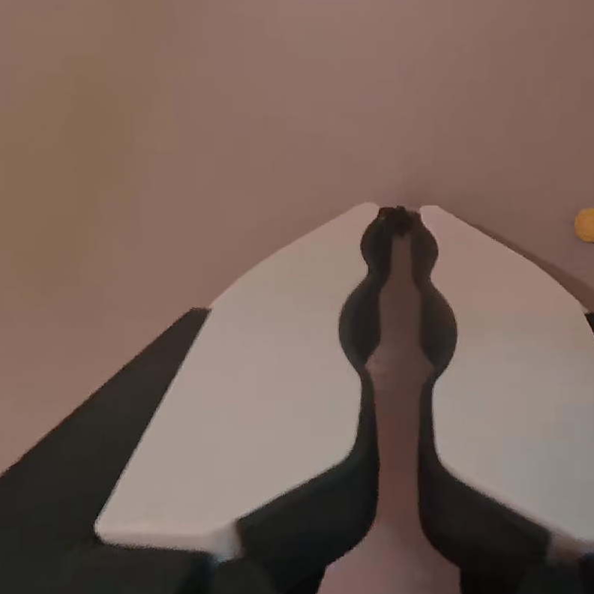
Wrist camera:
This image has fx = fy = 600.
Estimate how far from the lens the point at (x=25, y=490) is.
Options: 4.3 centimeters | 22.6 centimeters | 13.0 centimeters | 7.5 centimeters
7.5 centimeters
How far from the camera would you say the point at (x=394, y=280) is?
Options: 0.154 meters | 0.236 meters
0.154 meters
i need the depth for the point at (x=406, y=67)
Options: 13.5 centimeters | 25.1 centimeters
13.5 centimeters
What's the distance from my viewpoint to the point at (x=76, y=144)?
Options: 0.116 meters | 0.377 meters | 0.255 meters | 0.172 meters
0.172 meters
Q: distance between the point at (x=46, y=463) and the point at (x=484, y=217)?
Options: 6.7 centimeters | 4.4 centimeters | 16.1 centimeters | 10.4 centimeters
10.4 centimeters
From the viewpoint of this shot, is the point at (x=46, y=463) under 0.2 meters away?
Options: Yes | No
Yes
